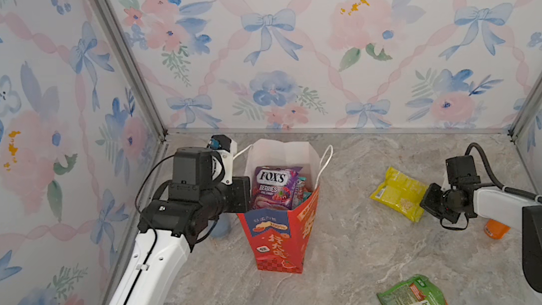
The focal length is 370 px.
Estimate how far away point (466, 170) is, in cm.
83.1
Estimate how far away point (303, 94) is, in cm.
116.8
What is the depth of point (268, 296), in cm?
88.8
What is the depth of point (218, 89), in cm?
114.1
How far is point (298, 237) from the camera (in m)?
0.791
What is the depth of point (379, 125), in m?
1.265
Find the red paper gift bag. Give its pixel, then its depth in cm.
(278, 239), 81.0 cm
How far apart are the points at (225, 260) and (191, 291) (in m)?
0.108
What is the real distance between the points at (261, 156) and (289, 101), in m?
0.358
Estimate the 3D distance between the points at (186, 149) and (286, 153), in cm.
29.3
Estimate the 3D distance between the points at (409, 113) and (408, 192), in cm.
31.0
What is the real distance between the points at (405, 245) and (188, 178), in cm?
61.4
